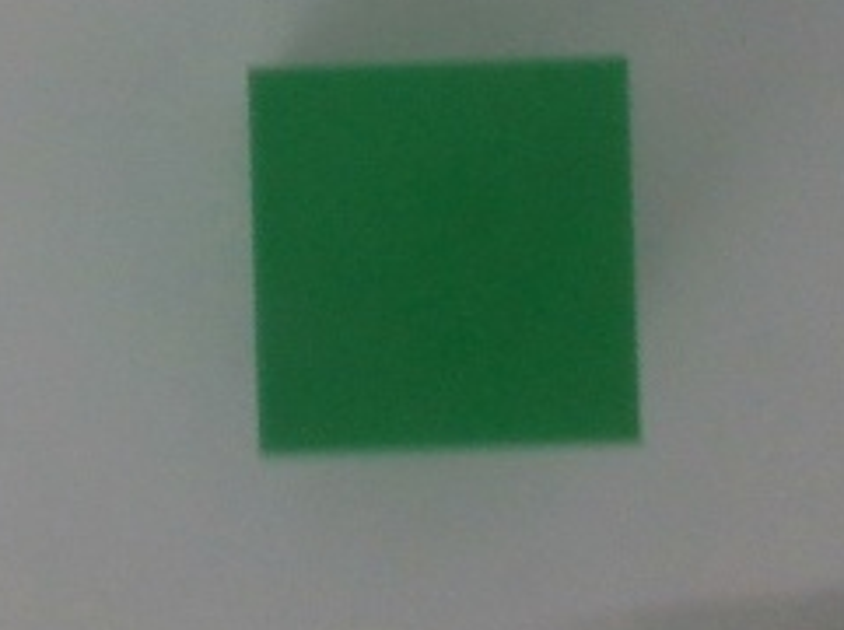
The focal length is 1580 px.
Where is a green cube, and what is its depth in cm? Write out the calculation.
Position in the image: (443, 180)
Edges: (437, 63), (450, 447)
Span in the image = sqrt((450 - 437)**2 + (447 - 63)**2) = 384 px
True span ~ 5.1 cm
Distance = focal length * true span / span in the image = 1580 * 5.1 / 384 = 21.0 cm
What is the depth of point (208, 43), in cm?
25.1
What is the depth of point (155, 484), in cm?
24.9
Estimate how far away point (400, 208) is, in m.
0.20
